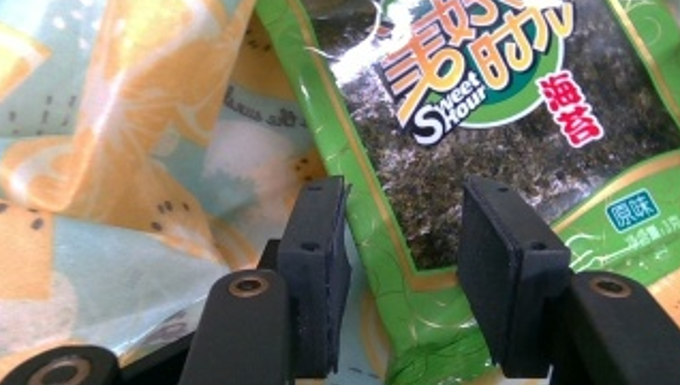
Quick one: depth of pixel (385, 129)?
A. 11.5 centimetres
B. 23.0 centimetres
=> A.
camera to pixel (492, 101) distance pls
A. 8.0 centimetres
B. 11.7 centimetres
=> B.
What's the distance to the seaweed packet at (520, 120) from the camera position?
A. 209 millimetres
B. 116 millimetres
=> B.
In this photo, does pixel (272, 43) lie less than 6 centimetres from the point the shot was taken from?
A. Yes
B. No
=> B.
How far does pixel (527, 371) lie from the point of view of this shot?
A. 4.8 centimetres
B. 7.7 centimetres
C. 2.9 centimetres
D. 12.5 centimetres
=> B.
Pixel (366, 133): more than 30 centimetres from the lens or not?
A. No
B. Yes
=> A.
